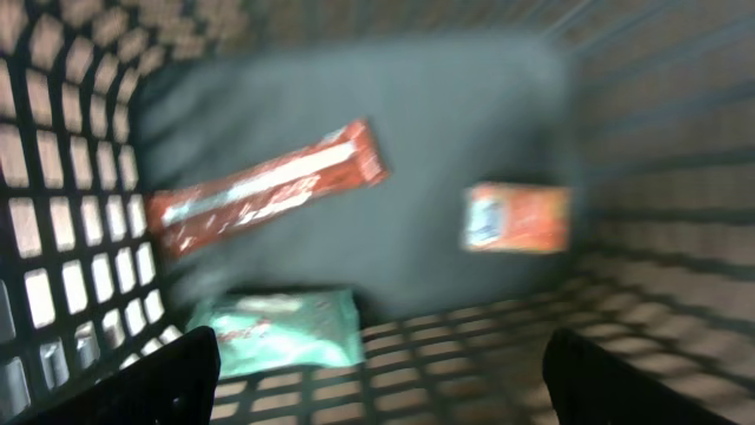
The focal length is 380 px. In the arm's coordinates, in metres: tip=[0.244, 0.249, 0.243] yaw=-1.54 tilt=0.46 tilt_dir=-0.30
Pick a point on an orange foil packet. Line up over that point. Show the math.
Orange foil packet: at (197, 214)
Where the gripper would land: (335, 246)
Gap right in the image ≈ -0.106 m
Gap up in the image ≈ 0.026 m
Image right, in the arm's axes = (cos(yaw), sin(yaw)) = (cos(-1.54), sin(-1.54)) = (0.031, -1.000)
Image up, in the arm's axes = (-sin(yaw), cos(yaw)) = (1.000, 0.031)
Move = gap right × image right + gap up × image up = -0.106 × (0.031, -1.000) + 0.026 × (1.000, 0.031) = (0.023, 0.107) m
New position = tip + move = (0.244, 0.249) + (0.023, 0.107) = (0.267, 0.356) m
Length of the move = √(0.023² + 0.107²) = 0.109 m
Lined up already (within 0.02 m)? 0.109 ≥ 0.02, so no
